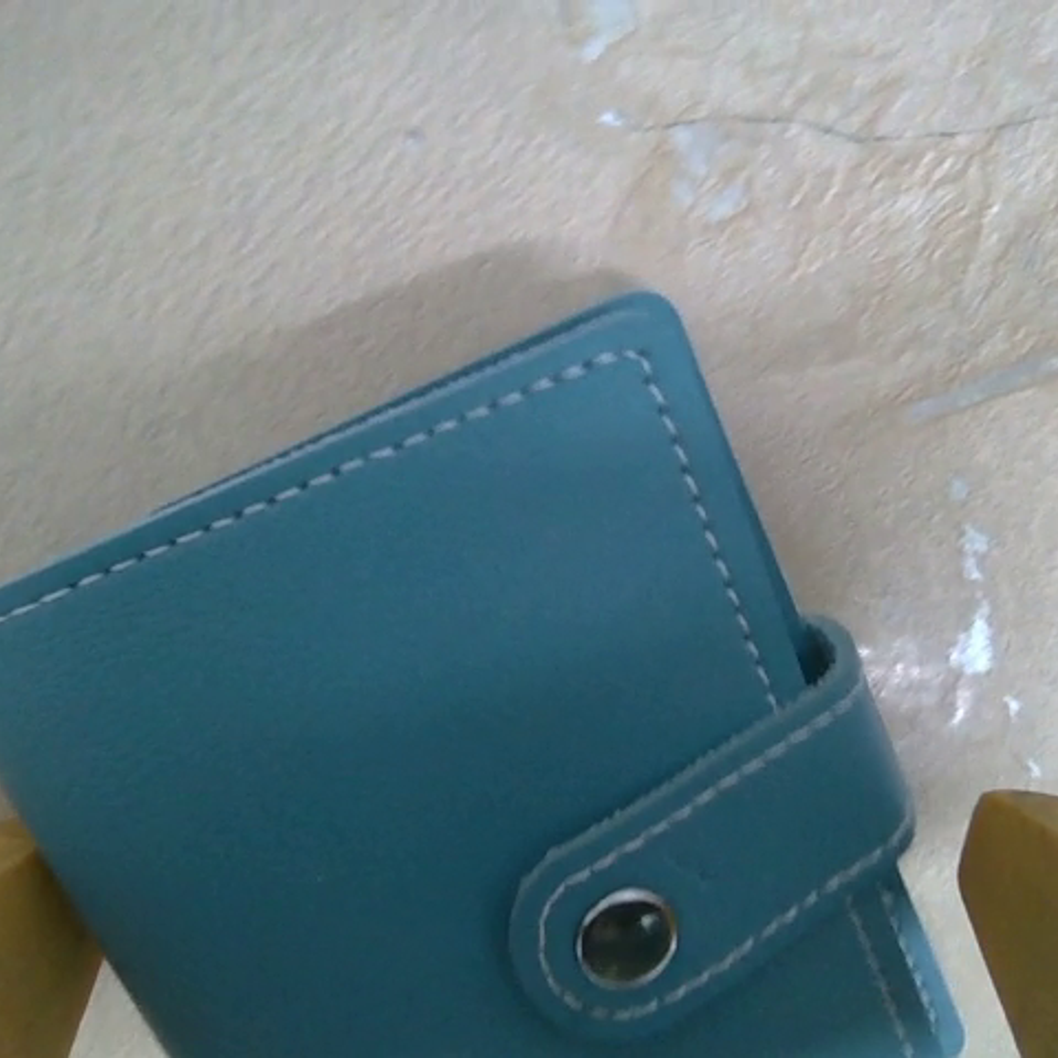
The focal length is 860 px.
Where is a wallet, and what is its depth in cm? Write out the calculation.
Location: (397, 728)
Edge pixels: (126, 986), (854, 644)
Span in pixels = sqrt((854 - 126)**2 + (986 - 644)**2) = 804 px
Actual span ~ 7.3 cm
Distance = focal length * actual span / span in pixels = 860 * 7.3 / 804 = 7.8 cm
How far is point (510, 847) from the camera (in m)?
0.076
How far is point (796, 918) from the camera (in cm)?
7.9
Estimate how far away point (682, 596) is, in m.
0.077
